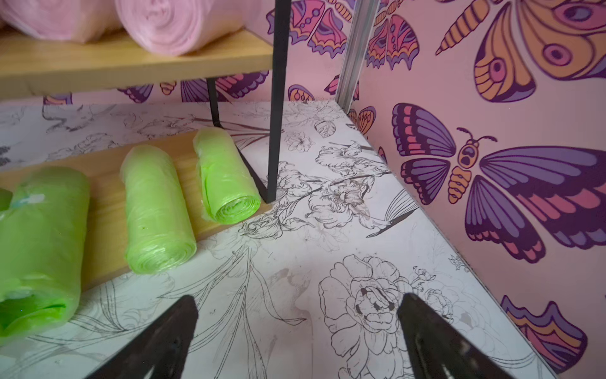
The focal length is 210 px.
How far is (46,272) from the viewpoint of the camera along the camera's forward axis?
15.7 cm

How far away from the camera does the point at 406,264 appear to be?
0.252 m

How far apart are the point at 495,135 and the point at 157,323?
360 mm

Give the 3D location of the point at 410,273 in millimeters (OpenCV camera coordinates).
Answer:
(131, 94, 246)

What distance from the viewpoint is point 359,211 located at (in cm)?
30.1

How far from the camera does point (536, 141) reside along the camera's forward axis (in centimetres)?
22.5

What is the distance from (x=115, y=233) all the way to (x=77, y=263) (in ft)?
0.169

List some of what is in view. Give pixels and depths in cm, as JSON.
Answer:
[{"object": "green rolls", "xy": [157, 210], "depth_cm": 20.4}, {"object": "pink rolls", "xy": [183, 23], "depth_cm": 12.7}]

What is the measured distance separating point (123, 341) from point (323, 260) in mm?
191

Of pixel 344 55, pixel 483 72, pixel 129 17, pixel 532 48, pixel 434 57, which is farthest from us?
pixel 344 55

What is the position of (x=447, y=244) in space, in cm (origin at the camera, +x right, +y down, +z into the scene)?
(19.7, 7.2, 27.8)

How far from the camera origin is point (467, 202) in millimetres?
299

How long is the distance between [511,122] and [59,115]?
67.2cm

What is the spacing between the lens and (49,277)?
156 millimetres

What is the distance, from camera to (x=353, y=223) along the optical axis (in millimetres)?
285

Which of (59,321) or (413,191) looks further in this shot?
(413,191)

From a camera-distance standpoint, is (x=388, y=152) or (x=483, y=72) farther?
(x=388, y=152)

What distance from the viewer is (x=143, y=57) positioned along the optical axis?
12.8cm
